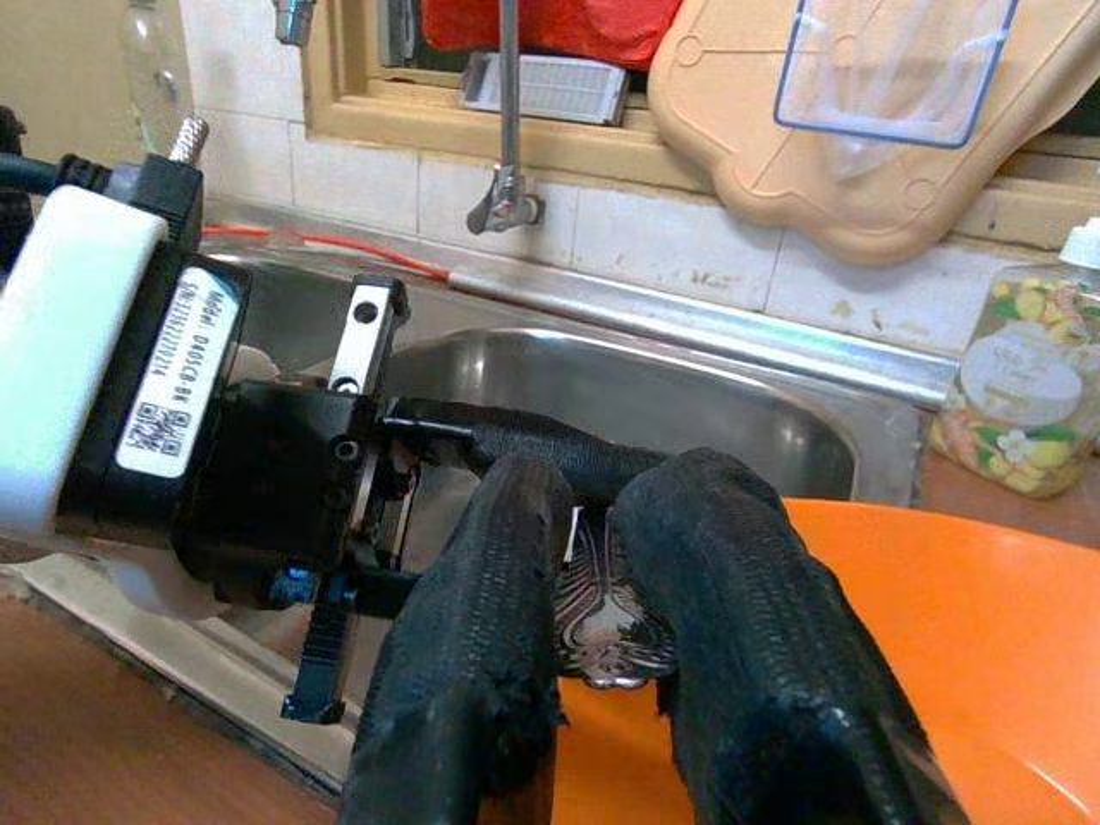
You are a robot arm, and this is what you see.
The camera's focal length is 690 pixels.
Q: What distance is the label from the camera at? A rough figure will do.
A: roughly 103 mm
Q: Need to know how long the label is before moving on. A rough figure will do.
A: roughly 31 mm
